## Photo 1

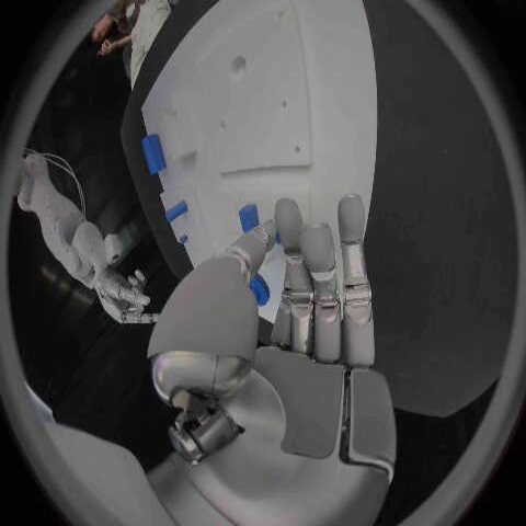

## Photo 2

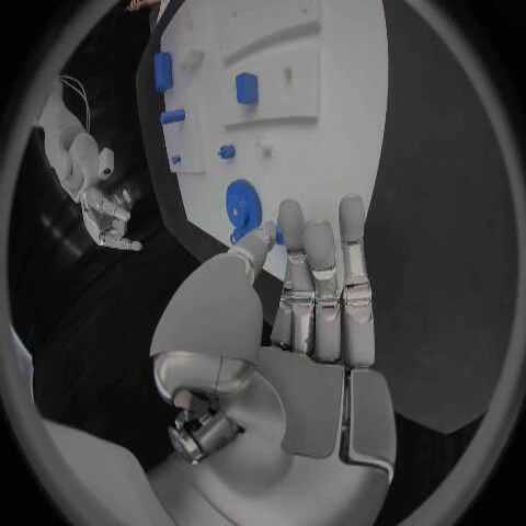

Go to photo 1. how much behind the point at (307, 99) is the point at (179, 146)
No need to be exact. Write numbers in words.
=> sixty-five millimetres
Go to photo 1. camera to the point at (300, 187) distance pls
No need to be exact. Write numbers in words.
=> one hundred twenty-three millimetres
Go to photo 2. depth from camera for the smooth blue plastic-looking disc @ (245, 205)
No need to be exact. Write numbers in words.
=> one hundred seventy-two millimetres
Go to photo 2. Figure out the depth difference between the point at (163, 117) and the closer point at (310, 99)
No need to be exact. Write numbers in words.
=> fifty-seven millimetres
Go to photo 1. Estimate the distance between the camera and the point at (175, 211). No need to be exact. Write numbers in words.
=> two hundred seven millimetres
